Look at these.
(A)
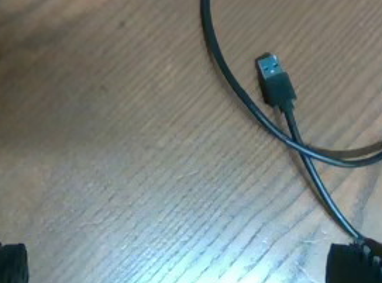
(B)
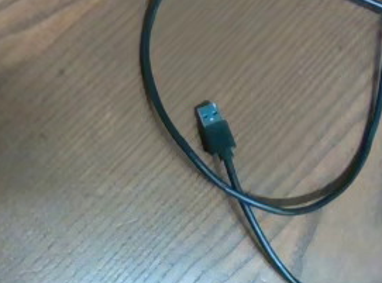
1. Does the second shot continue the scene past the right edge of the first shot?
yes
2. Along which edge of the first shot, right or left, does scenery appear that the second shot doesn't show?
left
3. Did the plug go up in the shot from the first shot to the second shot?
no
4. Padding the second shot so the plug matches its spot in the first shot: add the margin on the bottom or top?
bottom
